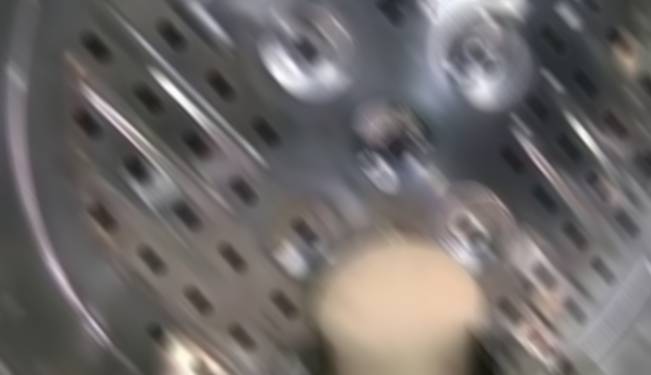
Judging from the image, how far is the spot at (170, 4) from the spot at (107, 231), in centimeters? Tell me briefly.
I'd say 8.9 cm.
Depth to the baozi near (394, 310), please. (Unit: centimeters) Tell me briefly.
The camera is 21.9 cm from the baozi near (394, 310).
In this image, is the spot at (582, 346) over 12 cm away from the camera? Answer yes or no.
Yes.
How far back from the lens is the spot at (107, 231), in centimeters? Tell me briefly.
It's about 23.4 cm away.
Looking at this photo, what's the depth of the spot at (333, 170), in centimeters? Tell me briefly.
About 23.9 cm from the camera.
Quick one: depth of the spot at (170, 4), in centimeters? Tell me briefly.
22.0 cm or so.
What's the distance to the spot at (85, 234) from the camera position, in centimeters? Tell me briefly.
Maybe 23.0 cm.
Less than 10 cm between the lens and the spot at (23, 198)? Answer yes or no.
No.
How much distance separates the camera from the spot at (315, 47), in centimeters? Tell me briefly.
It's 22.9 cm away.
